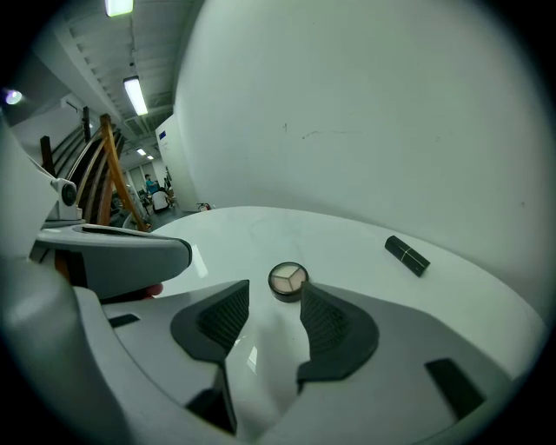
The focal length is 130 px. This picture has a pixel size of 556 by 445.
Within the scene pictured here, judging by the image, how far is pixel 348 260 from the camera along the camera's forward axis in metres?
0.18

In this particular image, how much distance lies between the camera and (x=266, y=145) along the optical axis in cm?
38.9

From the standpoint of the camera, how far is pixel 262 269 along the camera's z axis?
0.19 m

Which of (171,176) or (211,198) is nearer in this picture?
(211,198)

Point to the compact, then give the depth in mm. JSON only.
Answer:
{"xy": [287, 281], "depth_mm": 146}

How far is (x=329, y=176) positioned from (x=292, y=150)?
0.13 m

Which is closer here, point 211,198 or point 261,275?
point 261,275

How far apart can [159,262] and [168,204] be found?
432.8 cm

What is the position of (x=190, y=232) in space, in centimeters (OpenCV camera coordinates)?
(-23.5, 3.6, 32.0)

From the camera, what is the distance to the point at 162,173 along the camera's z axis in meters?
2.86

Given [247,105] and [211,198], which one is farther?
[211,198]

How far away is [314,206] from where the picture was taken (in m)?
0.34

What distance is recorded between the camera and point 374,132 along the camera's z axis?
0.559 feet

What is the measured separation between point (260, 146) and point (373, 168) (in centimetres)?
35.3

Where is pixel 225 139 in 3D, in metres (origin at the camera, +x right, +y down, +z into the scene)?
(-0.260, -0.405, 0.580)

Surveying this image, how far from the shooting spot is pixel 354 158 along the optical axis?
0.22 meters

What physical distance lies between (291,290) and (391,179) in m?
0.24

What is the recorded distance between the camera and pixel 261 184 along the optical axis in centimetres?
49.5
